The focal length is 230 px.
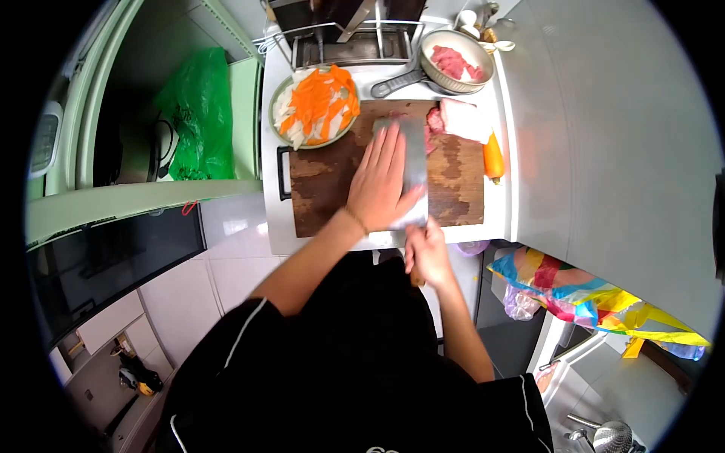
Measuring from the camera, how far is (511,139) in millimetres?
481

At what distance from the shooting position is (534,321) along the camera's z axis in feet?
2.401

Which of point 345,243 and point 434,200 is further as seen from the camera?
point 434,200

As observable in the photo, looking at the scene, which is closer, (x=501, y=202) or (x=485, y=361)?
(x=485, y=361)

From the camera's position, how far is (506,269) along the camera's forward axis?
1.828 ft

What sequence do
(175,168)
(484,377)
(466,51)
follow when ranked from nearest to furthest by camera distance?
(484,377), (466,51), (175,168)

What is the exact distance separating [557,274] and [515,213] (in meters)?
0.201

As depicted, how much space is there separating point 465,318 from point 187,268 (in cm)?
155.9

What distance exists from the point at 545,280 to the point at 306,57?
75.0 centimetres

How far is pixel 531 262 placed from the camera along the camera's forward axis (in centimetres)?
47.2

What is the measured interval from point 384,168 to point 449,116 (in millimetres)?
205

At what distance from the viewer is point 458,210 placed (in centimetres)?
52.6

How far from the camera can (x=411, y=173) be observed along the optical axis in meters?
0.373

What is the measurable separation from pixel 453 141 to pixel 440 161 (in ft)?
0.192

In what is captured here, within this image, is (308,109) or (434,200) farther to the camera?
(434,200)

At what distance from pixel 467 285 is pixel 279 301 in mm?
1450

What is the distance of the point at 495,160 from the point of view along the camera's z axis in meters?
0.488

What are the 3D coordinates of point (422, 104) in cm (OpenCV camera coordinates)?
(9.8, -27.8, 47.2)

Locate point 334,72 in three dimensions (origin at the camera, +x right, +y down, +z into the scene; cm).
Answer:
(-9.6, -33.5, 41.9)

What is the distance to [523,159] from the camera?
1.675 ft

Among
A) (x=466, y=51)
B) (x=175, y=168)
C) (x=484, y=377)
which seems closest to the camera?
(x=484, y=377)

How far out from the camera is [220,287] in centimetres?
136.2

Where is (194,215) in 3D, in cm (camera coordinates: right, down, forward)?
(-119.0, -7.3, 116.3)
